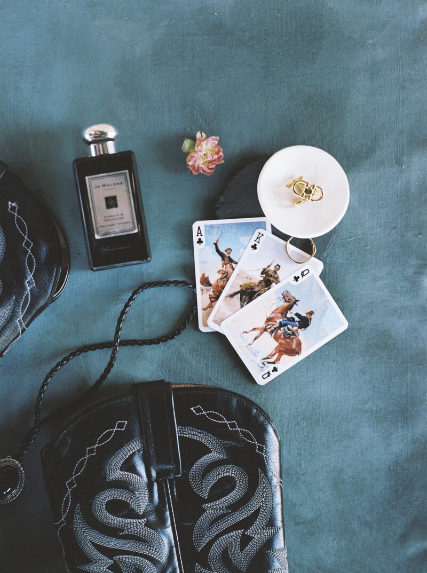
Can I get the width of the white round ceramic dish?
7.7cm
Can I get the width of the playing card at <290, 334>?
6.4cm
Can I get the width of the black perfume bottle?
4.7cm
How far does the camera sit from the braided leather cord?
54.6cm
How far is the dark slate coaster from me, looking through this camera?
55.5cm
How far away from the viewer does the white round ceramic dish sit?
53.5cm
